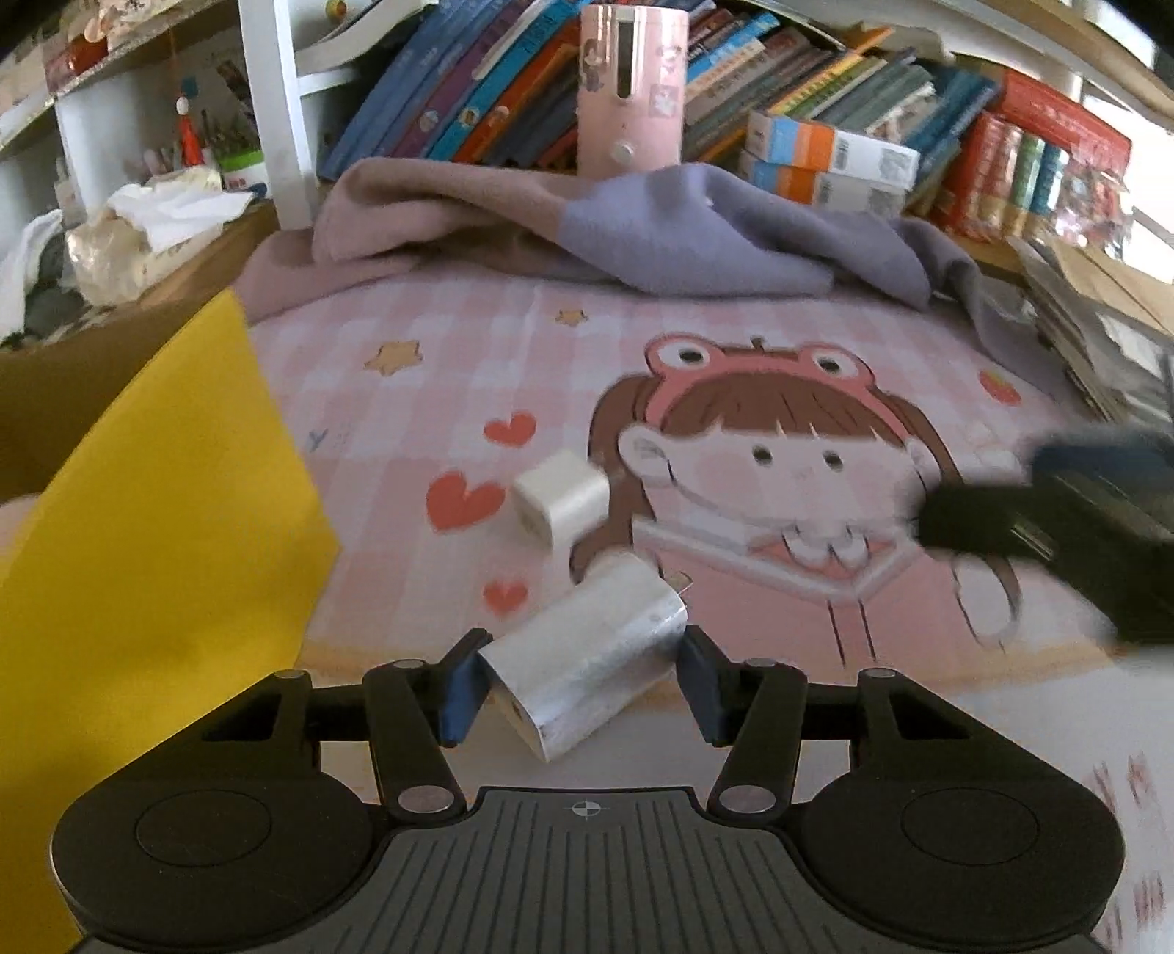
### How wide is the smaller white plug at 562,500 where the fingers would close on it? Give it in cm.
~3.2cm

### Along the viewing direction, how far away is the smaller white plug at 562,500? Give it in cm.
~19.4cm

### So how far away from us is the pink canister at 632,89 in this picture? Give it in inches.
~12.1in

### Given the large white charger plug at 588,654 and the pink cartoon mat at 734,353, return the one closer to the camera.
The large white charger plug

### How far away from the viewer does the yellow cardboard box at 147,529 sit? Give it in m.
~0.100m

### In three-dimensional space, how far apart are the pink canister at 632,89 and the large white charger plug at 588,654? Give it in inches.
~15.0in

